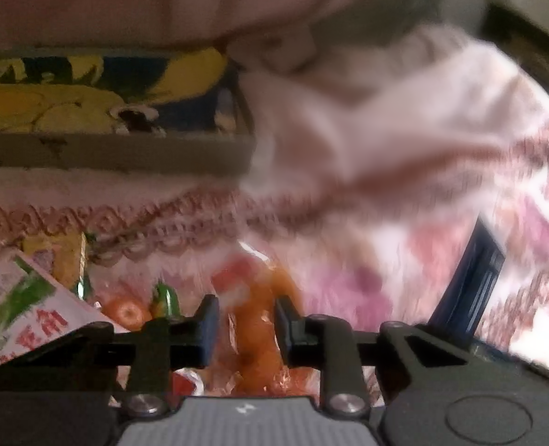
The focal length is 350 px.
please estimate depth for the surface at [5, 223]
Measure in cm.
18.4

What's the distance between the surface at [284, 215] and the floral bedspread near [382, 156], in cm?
14.0

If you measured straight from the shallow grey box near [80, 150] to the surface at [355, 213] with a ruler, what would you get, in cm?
23.5

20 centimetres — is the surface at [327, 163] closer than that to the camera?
No

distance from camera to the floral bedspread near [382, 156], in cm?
34.3

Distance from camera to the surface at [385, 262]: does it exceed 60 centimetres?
No

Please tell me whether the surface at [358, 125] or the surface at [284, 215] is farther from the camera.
surface at [358, 125]

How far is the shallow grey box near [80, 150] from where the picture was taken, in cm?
23.1

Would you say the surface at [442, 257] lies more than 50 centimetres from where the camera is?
No

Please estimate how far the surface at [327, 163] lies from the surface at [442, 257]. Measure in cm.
14.0

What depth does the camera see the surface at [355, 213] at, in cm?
29.7

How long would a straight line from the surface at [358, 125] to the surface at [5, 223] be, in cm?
32.8

